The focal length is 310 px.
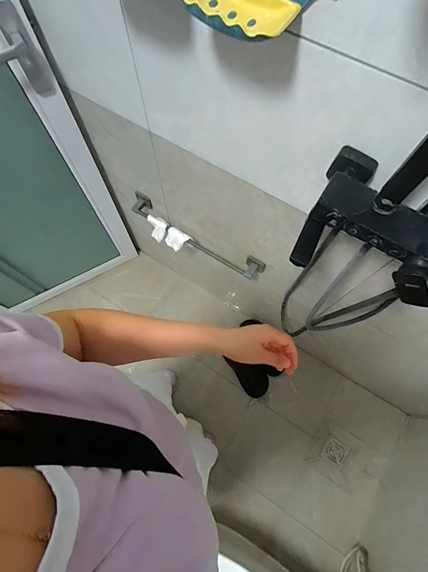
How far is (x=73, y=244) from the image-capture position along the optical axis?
1.325m

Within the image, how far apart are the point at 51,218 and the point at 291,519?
5.008 feet

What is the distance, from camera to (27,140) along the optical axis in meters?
0.820

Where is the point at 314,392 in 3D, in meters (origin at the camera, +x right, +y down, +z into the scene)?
(0.476, 0.506, 1.464)

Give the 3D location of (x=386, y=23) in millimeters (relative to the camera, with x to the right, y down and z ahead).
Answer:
(181, -275, 324)

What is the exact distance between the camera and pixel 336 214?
1.467 feet

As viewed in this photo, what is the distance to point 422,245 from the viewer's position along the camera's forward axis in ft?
1.422

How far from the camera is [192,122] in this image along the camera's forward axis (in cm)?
66.4

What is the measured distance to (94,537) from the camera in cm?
18.5

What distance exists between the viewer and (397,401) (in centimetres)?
131.0

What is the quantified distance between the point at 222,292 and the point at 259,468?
31.03 inches

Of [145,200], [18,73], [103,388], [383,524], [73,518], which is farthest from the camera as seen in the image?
[383,524]

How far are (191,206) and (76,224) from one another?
0.575 metres

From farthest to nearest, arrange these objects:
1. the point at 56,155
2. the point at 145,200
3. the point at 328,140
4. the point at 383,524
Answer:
the point at 383,524 > the point at 145,200 > the point at 56,155 > the point at 328,140

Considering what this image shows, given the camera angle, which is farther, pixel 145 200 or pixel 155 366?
pixel 155 366

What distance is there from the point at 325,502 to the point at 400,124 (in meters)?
1.440

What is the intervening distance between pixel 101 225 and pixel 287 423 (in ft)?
3.842

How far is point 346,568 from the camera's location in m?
1.138

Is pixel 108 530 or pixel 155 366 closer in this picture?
pixel 108 530

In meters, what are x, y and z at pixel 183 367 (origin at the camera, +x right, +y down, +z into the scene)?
(-0.145, 0.388, 1.475)

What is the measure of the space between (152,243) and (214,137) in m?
0.838

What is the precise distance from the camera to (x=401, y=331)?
861mm

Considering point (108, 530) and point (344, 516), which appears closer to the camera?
point (108, 530)
